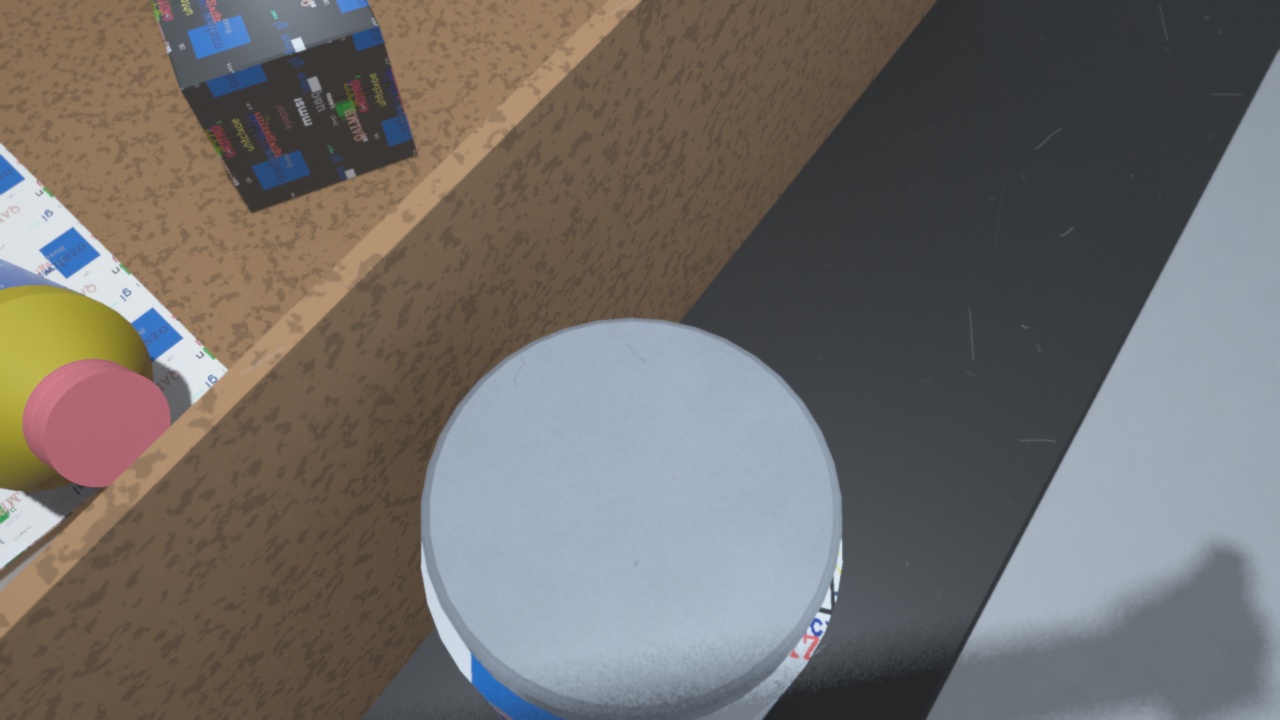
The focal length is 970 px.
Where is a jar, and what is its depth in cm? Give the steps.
Pixel: (631, 528)
Edge pixels: (421, 519), (841, 519)
Size in the image = 841 - 421 = 420 px
Actual size ≈ 7.7 cm
Distance from the camera = focal length × actual size / size in the image = 970 × 7.7 / 420 = 17.8 cm
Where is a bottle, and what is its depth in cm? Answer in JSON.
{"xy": [70, 387], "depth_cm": 23.2}
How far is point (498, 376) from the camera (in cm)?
19.1
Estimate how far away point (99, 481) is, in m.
0.24
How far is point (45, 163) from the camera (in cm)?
39.3
